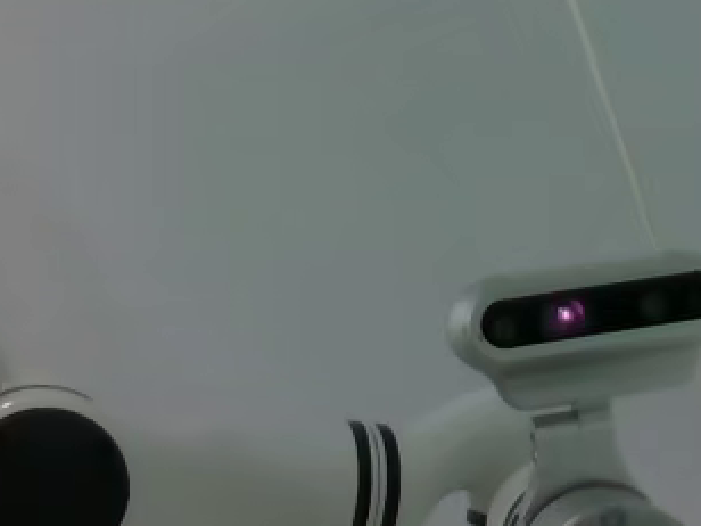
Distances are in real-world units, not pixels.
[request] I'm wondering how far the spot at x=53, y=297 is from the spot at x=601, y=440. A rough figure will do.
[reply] roughly 18 in
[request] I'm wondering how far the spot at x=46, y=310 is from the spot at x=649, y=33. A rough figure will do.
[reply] roughly 16 in
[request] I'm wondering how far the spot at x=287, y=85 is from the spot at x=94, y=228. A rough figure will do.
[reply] roughly 6 in
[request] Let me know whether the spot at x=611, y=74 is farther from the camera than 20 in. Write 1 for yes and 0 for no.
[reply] 1
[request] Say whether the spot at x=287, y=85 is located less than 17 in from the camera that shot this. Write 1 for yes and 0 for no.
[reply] 0
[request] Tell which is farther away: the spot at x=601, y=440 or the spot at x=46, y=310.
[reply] the spot at x=46, y=310
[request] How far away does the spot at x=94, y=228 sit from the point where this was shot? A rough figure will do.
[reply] roughly 34 in
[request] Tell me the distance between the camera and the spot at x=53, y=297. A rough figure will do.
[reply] roughly 34 in
